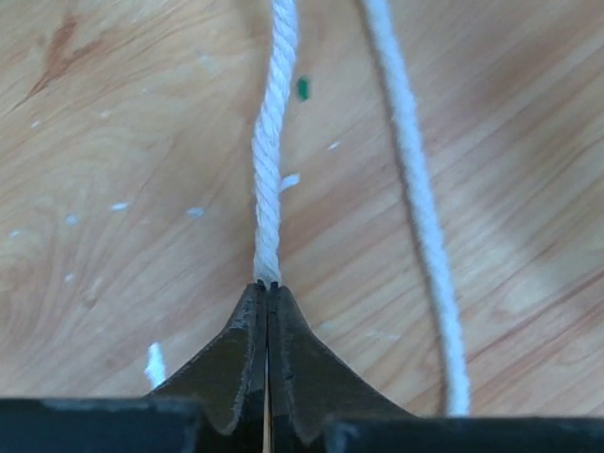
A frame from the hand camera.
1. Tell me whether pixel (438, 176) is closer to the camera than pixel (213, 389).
Nope
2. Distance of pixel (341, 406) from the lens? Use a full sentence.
Pixel (341, 406) is at a depth of 75mm.
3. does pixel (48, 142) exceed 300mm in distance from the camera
Nope
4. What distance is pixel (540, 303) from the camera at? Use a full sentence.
Pixel (540, 303) lies at roughly 152mm from the camera.
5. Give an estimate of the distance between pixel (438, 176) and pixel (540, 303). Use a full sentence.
Taking depth into account, pixel (438, 176) and pixel (540, 303) are 44mm apart.
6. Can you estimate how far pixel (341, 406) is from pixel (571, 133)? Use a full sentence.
The vector from pixel (571, 133) to pixel (341, 406) has a length of 110mm.
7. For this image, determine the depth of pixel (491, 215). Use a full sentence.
The picture puts pixel (491, 215) at a depth of 151mm.
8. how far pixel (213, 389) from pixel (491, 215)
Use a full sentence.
The real-world distance between pixel (213, 389) and pixel (491, 215) is approximately 98mm.
